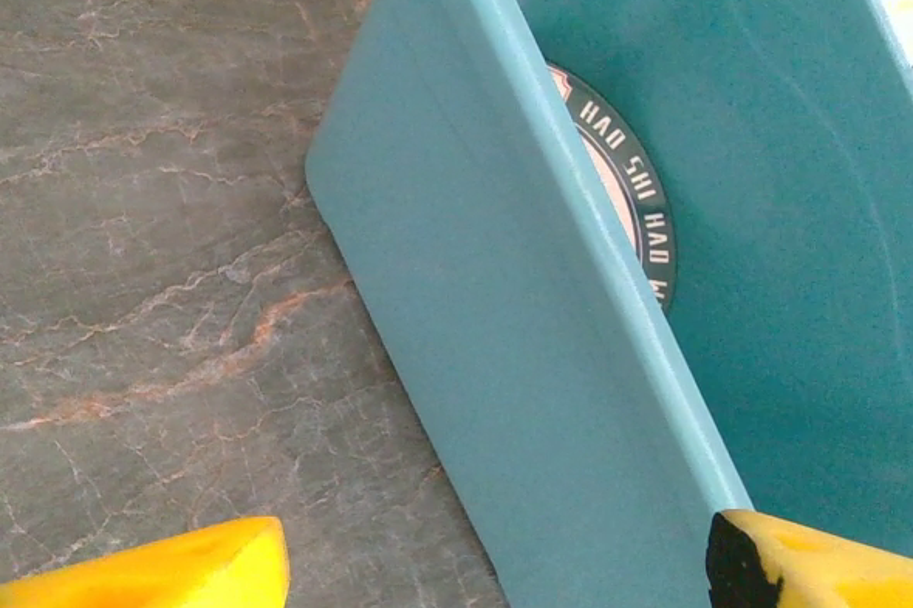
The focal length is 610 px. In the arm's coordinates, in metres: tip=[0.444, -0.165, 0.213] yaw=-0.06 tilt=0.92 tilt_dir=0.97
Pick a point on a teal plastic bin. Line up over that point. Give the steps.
Teal plastic bin: at (816, 364)
Where the gripper would land: (237, 520)
Error right in the image ≈ 0.277 m
Error up in the image ≈ 0.079 m
Image right, in the arm's axes = (cos(yaw), sin(yaw)) = (cos(-0.06), sin(-0.06)) = (0.998, -0.060)
Image up, in the arm's axes = (-sin(yaw), cos(yaw)) = (0.060, 0.998)
Move = error right × image right + error up × image up = 0.277 × (0.998, -0.060) + 0.079 × (0.060, 0.998) = (0.281, 0.062) m
New position = tip + move = (0.444, -0.165) + (0.281, 0.062) = (0.725, -0.103) m
Distance to move = √(0.281² + 0.062²) = 0.288 m
Already lined up (within 0.02 m)? 0.288 ≥ 0.02, so no
